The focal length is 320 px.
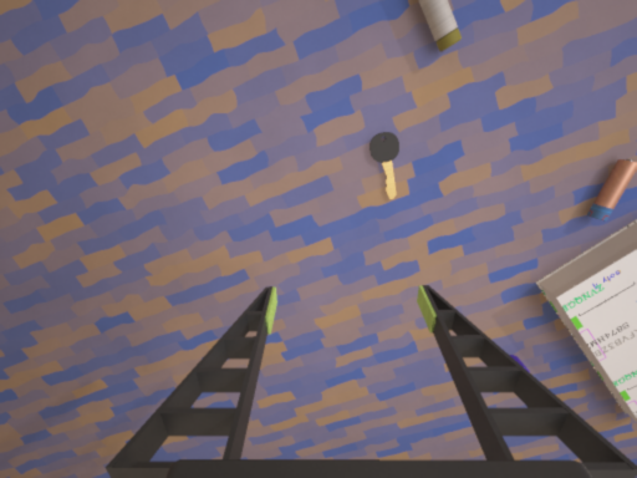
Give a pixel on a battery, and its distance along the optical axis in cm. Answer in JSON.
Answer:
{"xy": [612, 189], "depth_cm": 26.5}

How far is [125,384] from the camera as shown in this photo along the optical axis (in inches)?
13.93

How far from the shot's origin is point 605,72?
0.804ft

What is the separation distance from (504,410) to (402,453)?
1.213ft

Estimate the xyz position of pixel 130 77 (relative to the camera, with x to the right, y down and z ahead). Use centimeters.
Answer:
(-14.5, -12.4, 24.6)

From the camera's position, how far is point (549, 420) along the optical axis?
3.77 inches

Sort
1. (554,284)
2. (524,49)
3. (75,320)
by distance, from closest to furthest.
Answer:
(524,49), (554,284), (75,320)

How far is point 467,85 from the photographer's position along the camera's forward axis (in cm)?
24.8

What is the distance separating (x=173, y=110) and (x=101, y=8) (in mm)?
79

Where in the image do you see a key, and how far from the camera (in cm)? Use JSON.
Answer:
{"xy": [386, 157], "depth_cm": 26.4}

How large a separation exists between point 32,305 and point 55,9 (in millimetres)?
265

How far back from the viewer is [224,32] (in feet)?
0.772

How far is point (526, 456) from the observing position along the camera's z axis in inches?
15.57

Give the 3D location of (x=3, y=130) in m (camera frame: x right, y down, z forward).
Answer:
(-0.256, -0.088, 0.259)

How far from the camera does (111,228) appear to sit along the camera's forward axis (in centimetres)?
28.9

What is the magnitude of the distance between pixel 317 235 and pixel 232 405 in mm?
228

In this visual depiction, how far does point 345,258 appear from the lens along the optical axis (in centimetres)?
30.0

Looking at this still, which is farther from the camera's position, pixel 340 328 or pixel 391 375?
pixel 391 375

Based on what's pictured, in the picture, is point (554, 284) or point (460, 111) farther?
point (554, 284)
